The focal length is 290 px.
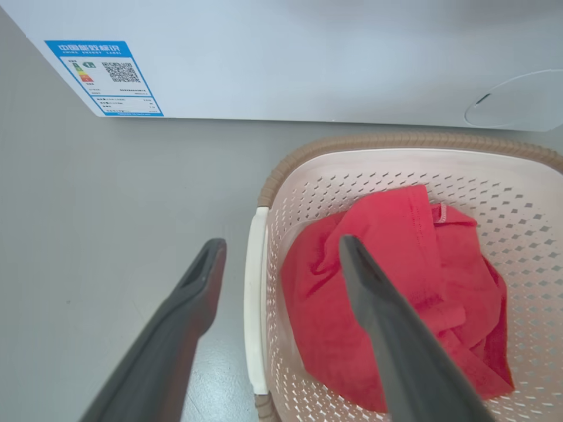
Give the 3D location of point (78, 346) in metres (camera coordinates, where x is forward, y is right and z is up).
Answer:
(0.302, -0.215, -0.144)

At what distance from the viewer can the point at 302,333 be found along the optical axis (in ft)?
0.87

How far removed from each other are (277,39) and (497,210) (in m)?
0.27

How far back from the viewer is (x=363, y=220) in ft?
0.84

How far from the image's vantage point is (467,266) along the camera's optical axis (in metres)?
0.28

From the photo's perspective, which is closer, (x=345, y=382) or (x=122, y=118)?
(x=345, y=382)

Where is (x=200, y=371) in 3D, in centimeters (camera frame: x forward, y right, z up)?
(30.6, -8.6, -17.0)

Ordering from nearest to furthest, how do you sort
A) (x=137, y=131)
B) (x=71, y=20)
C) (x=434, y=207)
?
1. (x=71, y=20)
2. (x=434, y=207)
3. (x=137, y=131)

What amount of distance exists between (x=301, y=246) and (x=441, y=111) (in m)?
0.23

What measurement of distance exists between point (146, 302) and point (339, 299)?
21.1 centimetres

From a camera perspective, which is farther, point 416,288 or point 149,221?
point 149,221

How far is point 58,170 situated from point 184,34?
0.24m

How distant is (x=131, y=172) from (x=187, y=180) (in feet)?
0.22

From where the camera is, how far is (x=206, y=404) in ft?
0.99

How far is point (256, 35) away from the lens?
220mm

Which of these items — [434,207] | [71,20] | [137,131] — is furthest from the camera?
[137,131]

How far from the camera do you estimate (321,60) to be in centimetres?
24.6

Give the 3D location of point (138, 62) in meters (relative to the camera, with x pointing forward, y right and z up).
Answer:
(0.254, -0.131, 0.136)

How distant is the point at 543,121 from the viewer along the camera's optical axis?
1.114ft

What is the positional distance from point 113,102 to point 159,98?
0.188 feet

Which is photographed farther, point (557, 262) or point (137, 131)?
point (137, 131)

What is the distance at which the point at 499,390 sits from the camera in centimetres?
25.7

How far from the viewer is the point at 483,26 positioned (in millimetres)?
201
